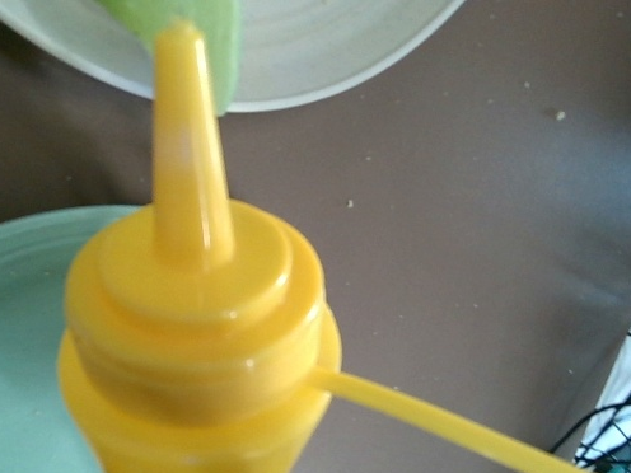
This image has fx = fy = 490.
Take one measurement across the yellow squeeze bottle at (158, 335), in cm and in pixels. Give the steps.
Real span ~ 7.9 cm
Edges: (61, 385), (316, 257)
Span in pixels = sqrt((316 - 61)**2 + (385 - 257)**2) = 285 px
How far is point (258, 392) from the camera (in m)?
0.12
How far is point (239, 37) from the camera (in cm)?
14.4
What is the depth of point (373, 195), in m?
0.22
